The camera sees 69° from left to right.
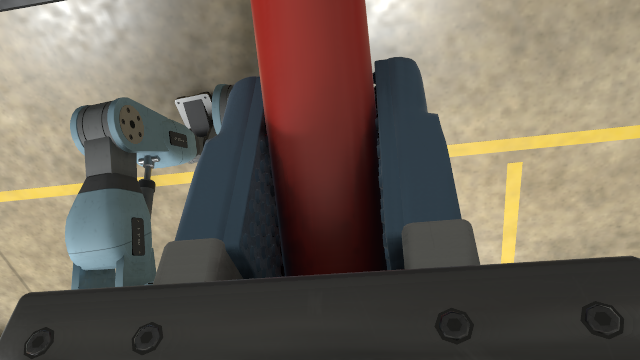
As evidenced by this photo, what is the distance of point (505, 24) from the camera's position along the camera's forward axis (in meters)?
1.352

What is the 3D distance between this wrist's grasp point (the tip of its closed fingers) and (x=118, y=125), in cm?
103.0

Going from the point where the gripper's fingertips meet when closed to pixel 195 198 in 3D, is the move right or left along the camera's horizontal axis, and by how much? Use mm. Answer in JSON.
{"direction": "left", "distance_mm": 29}

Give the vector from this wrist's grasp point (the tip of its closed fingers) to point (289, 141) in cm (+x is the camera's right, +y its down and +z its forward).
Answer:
(-1.0, 0.8, -3.1)

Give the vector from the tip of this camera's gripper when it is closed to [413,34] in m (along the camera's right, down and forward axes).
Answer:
(0.274, -0.417, 1.259)

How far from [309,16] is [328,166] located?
0.031 metres

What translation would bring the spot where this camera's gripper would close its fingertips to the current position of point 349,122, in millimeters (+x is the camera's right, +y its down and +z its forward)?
(2, 4, -33)

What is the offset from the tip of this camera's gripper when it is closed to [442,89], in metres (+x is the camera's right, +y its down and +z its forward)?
(0.385, -0.271, 1.353)

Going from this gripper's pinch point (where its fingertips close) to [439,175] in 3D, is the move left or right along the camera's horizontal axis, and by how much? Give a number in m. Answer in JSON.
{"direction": "right", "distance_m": 0.018}

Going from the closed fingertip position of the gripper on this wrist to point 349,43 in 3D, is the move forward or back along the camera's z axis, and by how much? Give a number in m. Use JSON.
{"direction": "back", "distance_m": 0.033}

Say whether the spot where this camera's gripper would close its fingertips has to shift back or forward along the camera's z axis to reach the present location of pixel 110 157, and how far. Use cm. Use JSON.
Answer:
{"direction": "forward", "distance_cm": 91.3}

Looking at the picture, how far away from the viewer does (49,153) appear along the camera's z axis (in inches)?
69.12

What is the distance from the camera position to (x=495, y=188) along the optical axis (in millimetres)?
1688

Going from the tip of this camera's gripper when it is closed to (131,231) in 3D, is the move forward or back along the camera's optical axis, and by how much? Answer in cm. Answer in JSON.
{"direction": "forward", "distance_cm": 88.5}

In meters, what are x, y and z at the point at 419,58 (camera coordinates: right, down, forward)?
(0.305, -0.372, 1.430)

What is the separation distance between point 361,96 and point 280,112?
0.018m

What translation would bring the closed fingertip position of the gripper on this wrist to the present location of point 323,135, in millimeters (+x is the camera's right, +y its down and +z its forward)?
(-3, 7, -34)

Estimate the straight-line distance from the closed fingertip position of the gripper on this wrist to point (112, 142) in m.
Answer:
1.040

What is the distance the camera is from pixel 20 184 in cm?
185.7
